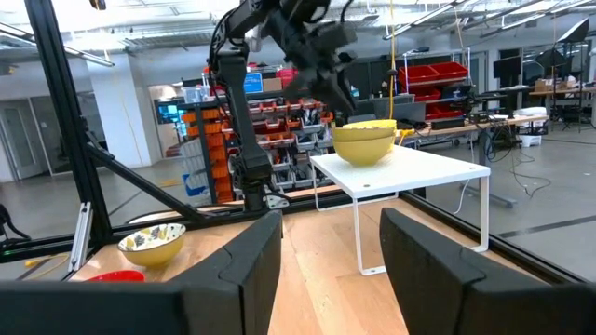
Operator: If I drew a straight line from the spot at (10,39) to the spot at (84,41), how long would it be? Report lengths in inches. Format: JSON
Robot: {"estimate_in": 35}
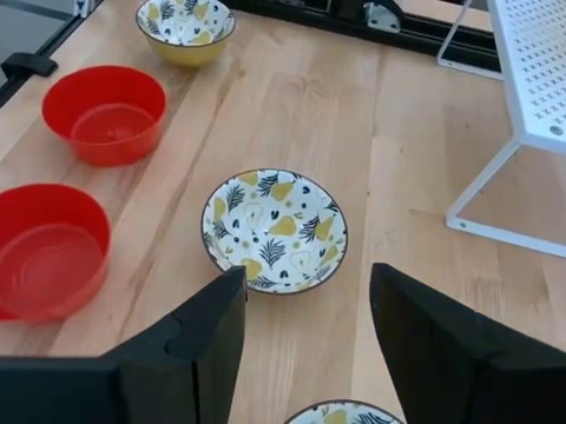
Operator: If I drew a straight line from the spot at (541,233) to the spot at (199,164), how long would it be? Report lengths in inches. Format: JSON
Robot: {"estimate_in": 15}
